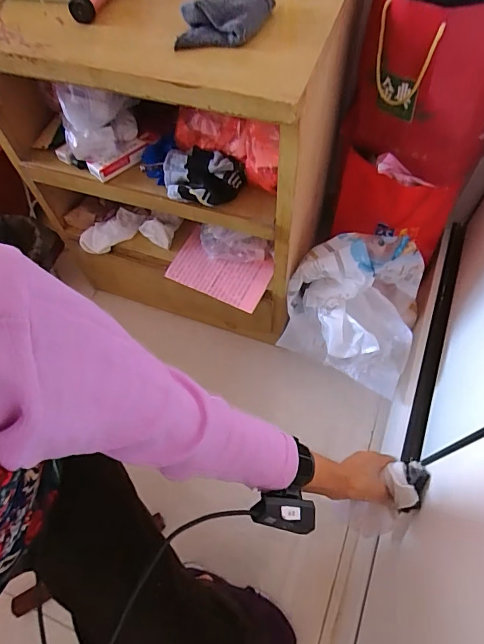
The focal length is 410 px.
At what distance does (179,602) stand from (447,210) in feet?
2.61

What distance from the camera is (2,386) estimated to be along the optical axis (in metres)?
0.19

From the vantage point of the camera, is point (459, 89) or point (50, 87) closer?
point (459, 89)

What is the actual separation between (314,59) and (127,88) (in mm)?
229

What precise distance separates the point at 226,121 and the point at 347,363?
0.49 meters

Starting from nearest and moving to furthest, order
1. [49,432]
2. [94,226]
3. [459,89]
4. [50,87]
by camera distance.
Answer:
[49,432], [459,89], [50,87], [94,226]

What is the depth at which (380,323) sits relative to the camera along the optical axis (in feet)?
2.79

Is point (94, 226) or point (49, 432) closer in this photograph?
point (49, 432)

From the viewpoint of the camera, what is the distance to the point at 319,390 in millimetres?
1003

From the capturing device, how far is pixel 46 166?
757mm

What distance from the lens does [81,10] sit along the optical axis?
554 mm

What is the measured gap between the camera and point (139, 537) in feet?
1.58

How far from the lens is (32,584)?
32.43 inches

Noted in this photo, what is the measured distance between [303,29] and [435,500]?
77.4cm

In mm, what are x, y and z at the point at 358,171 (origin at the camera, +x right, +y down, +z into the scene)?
(227, -295, 808)

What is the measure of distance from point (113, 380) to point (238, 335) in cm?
81.2

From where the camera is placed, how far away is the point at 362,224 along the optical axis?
899mm

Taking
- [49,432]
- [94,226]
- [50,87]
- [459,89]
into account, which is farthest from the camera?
[94,226]

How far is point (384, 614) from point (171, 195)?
0.83 metres

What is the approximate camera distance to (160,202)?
28.21 inches

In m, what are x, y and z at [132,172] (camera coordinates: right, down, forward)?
(-0.195, -0.266, 0.736)

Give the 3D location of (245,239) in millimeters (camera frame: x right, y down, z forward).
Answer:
(8, -167, 837)
